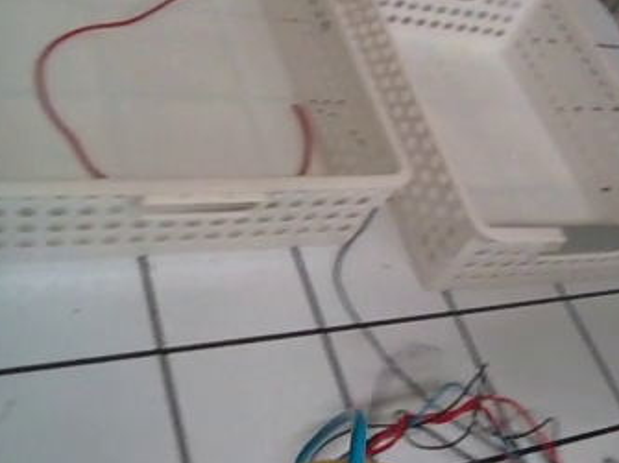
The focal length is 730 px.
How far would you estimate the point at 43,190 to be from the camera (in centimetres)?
35.3

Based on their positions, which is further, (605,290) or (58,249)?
(605,290)

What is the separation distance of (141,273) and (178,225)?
41mm

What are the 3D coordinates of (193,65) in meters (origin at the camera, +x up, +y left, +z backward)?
(0.125, 0.087, -0.556)

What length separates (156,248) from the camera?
43.6 centimetres

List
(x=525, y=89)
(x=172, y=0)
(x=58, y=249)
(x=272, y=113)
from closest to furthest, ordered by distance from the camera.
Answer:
(x=58, y=249), (x=272, y=113), (x=172, y=0), (x=525, y=89)

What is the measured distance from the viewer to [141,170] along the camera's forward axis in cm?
47.9

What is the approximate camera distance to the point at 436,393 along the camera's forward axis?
0.447 meters

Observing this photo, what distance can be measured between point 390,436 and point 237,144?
0.229 meters

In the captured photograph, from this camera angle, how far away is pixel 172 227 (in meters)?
0.417

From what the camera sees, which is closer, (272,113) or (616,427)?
(616,427)

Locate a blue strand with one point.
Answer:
[355, 443]

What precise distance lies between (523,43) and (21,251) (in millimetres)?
495

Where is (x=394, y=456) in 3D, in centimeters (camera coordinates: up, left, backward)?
(-12.8, -4.9, -41.2)

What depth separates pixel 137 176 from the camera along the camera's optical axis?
1.560 feet

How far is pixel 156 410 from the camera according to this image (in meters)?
0.387

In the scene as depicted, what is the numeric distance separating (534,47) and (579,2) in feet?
0.688

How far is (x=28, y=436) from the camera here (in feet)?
1.180
